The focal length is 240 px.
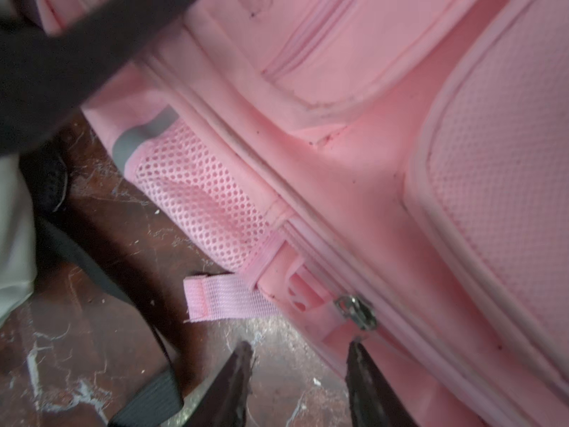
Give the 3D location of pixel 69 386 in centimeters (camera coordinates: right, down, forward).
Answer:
(-17.2, 13.0, 20.2)

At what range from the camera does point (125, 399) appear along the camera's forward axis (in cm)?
18.4

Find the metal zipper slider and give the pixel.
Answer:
[357, 310]

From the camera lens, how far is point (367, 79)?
0.08 meters

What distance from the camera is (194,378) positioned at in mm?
164

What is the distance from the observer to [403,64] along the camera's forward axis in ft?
0.26

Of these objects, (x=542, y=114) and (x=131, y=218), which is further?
(x=131, y=218)

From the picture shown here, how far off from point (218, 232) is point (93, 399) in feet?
0.64

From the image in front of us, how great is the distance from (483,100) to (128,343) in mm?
238

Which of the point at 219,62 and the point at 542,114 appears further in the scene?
the point at 219,62

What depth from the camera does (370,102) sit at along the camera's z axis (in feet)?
0.27

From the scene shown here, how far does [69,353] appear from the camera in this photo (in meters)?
0.20

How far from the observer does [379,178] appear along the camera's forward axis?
0.09 m

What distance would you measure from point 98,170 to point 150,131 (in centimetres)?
10.3

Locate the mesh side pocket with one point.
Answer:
[201, 199]

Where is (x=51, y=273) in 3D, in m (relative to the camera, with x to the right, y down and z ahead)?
(-0.183, 0.044, 0.200)

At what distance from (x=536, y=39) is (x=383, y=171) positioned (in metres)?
0.05

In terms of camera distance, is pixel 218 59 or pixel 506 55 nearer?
pixel 506 55

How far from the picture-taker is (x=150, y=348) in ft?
0.57
